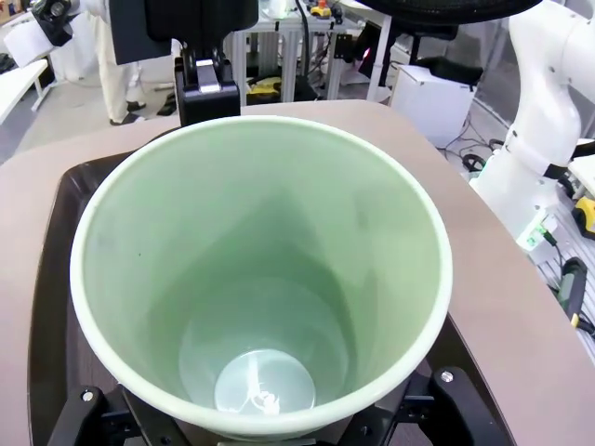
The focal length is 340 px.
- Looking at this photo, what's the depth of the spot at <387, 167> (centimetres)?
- About 9.9 centimetres from the camera.
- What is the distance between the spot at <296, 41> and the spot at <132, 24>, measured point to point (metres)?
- Best guess: 1.713 metres.
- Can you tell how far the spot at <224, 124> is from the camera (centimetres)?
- Estimated at 10.9 centimetres.
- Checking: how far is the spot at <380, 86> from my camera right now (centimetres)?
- 240.5 centimetres, roughly.
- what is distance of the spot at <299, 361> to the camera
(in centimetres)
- The spot at <299, 361> sits about 17.2 centimetres away.
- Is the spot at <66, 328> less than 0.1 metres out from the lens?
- no
